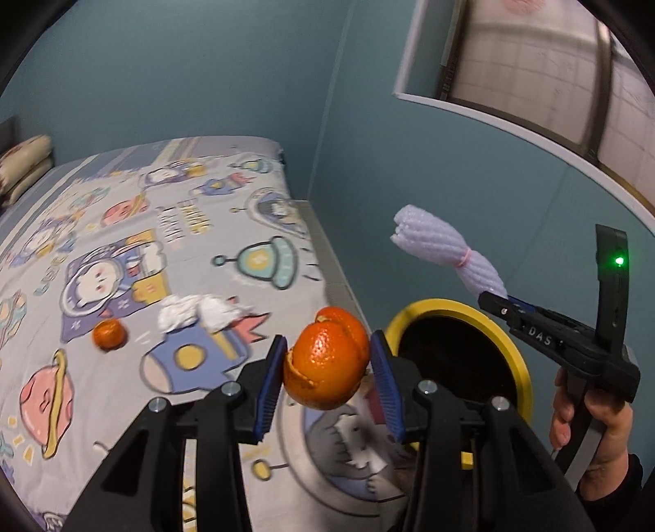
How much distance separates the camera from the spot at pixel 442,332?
Roughly 39.9 centimetres.
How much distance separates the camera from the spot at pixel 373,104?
Roughly 85.0 centimetres.
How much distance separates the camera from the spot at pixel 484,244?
Roughly 47.9 centimetres.
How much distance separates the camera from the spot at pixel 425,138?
Roughly 61.3 centimetres.
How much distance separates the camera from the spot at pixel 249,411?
Roughly 6.9 centimetres.
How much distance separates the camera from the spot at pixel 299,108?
Roughly 131.1 centimetres.
